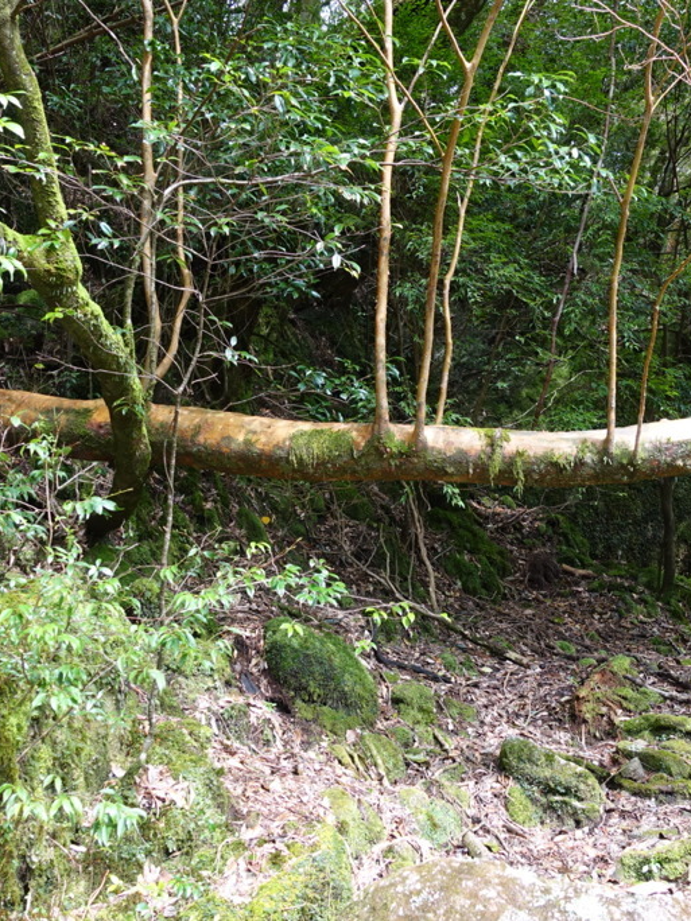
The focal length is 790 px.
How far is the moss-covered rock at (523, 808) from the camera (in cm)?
478.9
